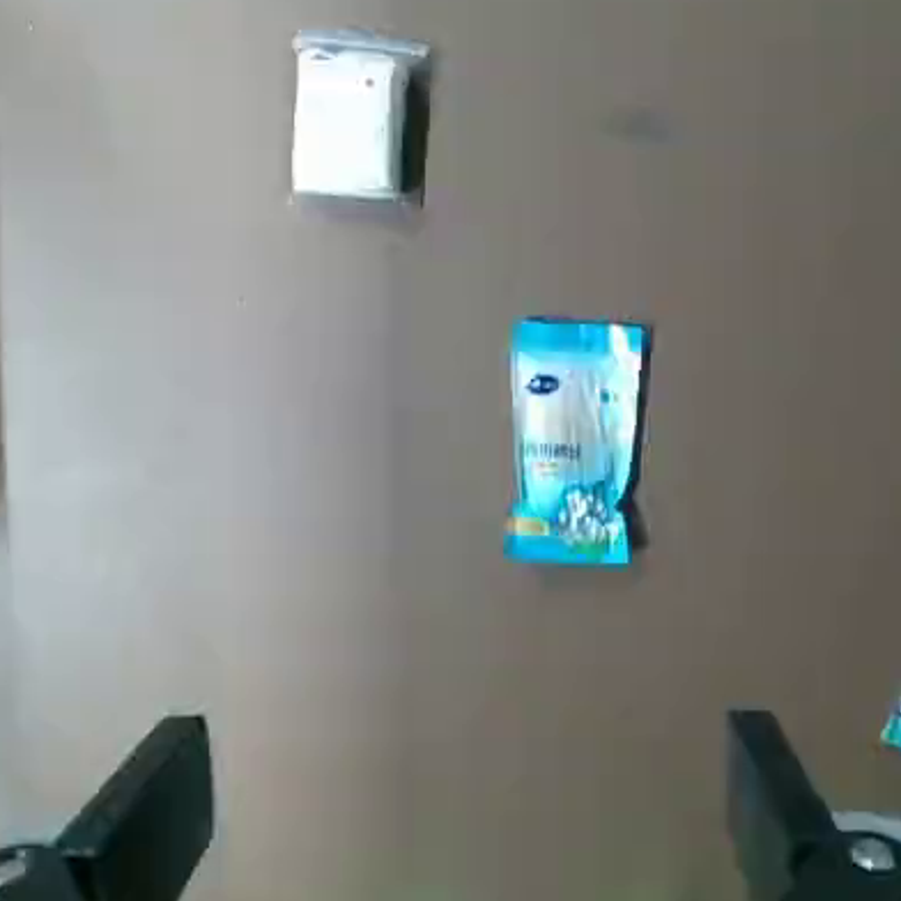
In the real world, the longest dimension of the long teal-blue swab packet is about 6.8in.
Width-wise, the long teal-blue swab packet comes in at 3.4in.
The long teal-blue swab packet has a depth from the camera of 25.0in.
